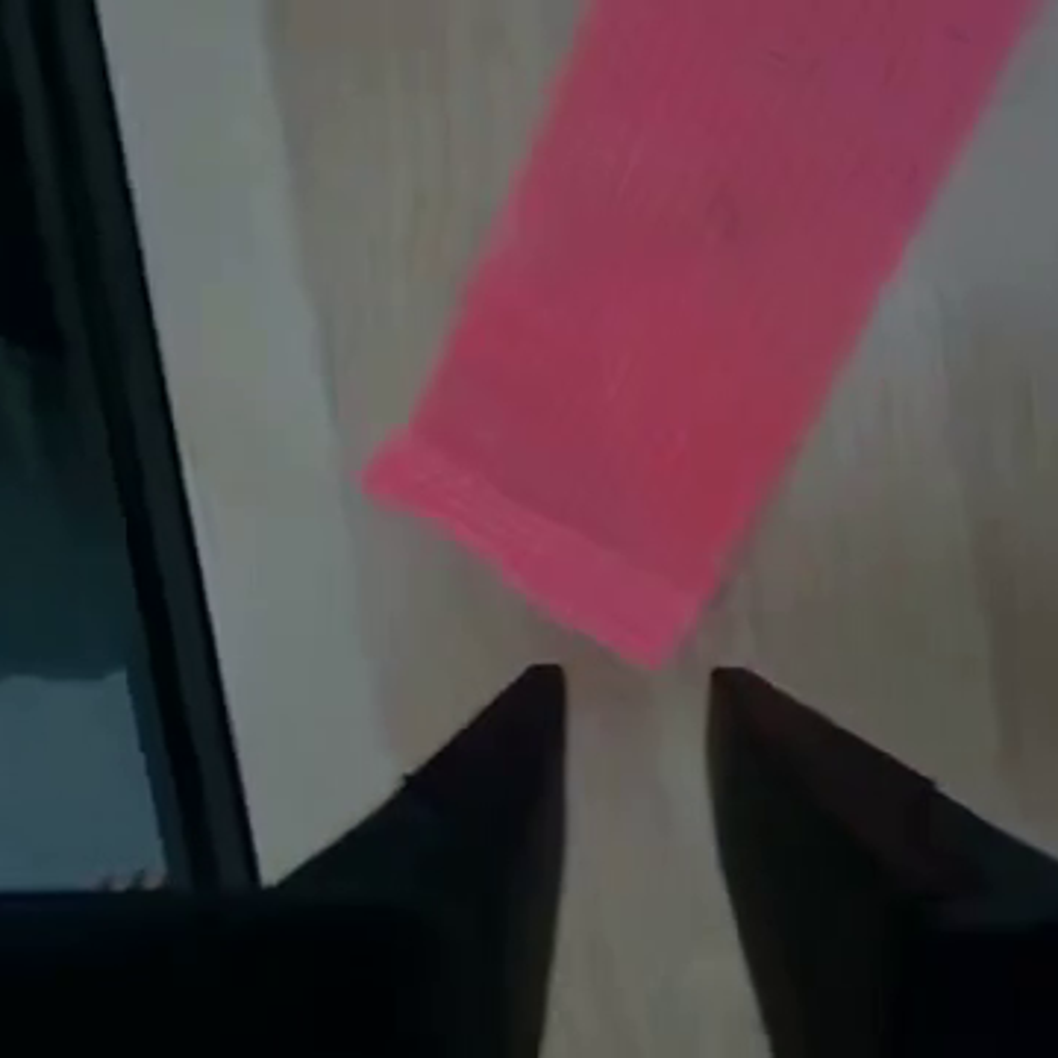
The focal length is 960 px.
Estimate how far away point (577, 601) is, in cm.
12.4
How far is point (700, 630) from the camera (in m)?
0.12
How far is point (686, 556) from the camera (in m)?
0.12
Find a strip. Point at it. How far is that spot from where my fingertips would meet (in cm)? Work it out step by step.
Where the fingertips would meet: at (649, 695), depth ≈ 10.9 cm
Strip: at (762, 119), depth ≈ 10.9 cm
Ahead = object depth - fingertip depth = 10.9 - 10.9 = 0.0 cm
Right of the fingertips ≈ 1.3 cm
Down from the fingertips ≈ -6.6 cm
Distance = √(ahead² + right² + down²) = √(0.0² + 1.3² + (-6.6)²) = 6.7 cm
